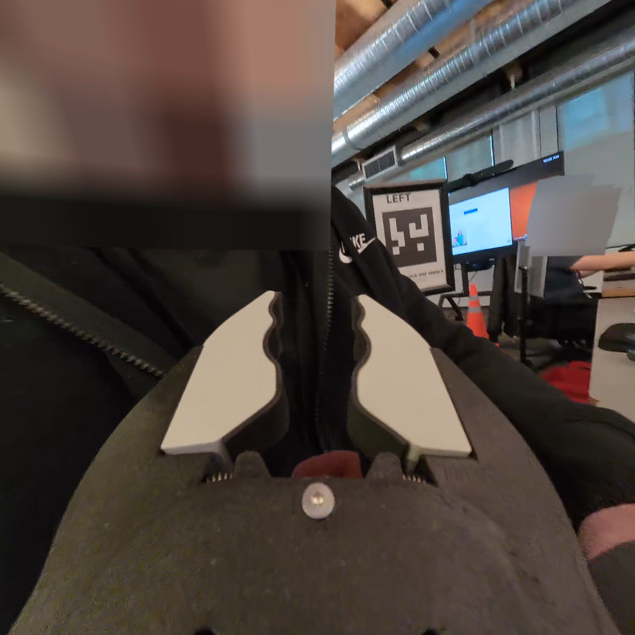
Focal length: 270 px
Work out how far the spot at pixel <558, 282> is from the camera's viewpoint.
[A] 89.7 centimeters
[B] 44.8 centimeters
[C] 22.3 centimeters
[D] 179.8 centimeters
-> D
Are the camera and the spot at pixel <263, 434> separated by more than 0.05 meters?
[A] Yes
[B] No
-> A
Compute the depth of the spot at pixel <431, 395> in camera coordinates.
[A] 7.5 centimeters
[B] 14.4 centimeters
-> A
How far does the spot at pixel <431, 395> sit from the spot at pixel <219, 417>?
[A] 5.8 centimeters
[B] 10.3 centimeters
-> A
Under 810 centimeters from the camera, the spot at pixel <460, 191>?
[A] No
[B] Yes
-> B
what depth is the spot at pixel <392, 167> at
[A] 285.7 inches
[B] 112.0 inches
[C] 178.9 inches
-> C
